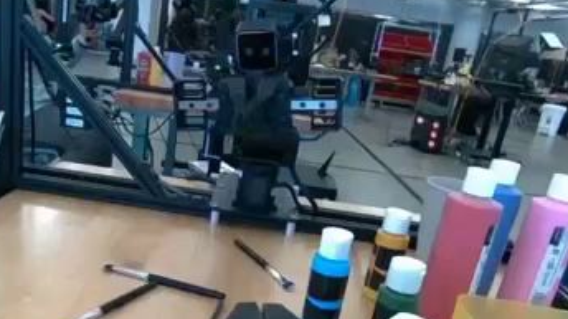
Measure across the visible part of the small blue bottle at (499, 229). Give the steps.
Real span ~ 13.0 cm
Edge pixels: (492, 286), (508, 160)
Span in the image = sqrt((508 - 492)**2 + (286 - 160)**2) = 127 px
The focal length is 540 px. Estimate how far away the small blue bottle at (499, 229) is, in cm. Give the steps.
Distance = focal length * real span / span in the image = 540 * 13.0 / 127 = 55.3 cm
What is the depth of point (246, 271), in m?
0.611
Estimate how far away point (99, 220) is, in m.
0.698
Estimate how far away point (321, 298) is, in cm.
47.0
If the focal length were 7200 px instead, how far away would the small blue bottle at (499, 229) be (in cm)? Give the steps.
Distance = focal length * real span / span in the image = 7200 * 13.0 / 127 = 737.0 cm
